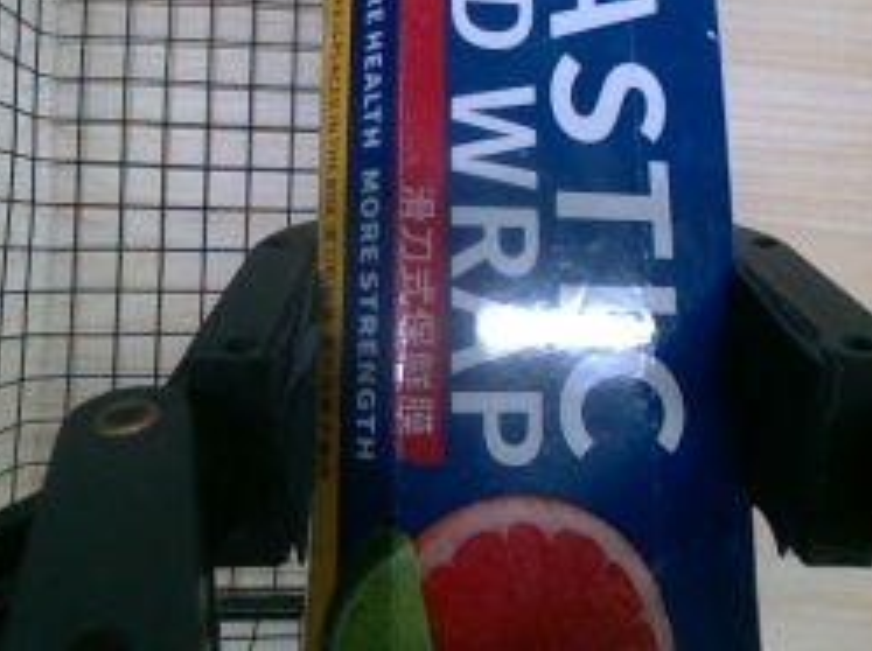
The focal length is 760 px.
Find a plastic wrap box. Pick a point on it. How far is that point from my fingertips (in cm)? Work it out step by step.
Where the fingertips would meet: pixel (502, 281), depth: about 11.4 cm
Plastic wrap box: pixel (537, 232), depth: about 7.9 cm
Forward = object depth - fingertip depth = 7.9 - 11.4 = -3.5 cm
Right of the fingertips: about 0.1 cm
Down from the fingertips: about -0.7 cm
Straight-line distance = sqrt(forward^2 + right^2 + down^2) = sqrt((-3.5)^2 + 0.1^2 + (-0.7)^2) = 3.6 cm
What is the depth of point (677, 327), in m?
0.079
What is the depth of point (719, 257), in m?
0.082
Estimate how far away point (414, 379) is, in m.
0.074
